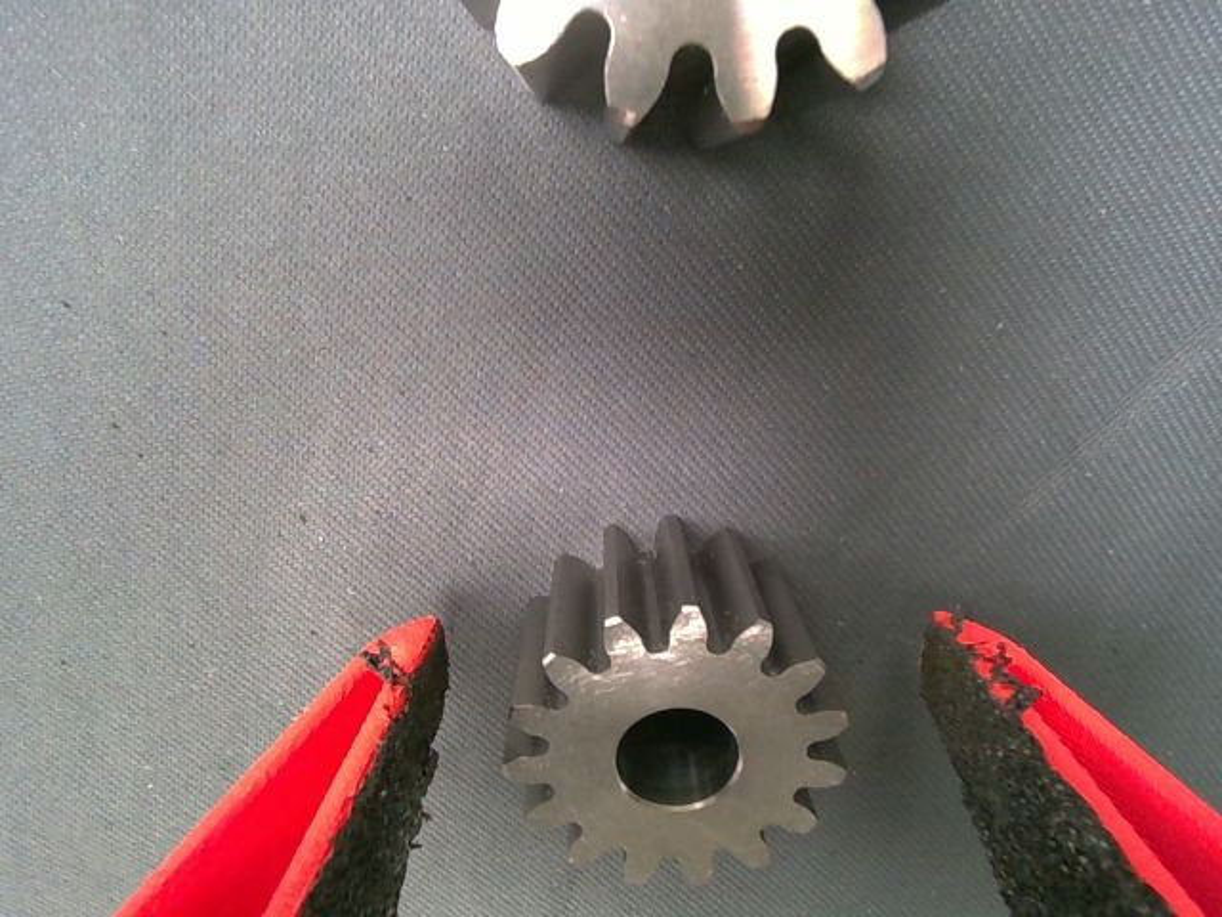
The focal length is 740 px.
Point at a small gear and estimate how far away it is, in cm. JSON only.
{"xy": [669, 736], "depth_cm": 10.2}
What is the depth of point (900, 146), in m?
0.090
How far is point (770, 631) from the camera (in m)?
0.084
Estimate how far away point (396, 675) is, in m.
0.077
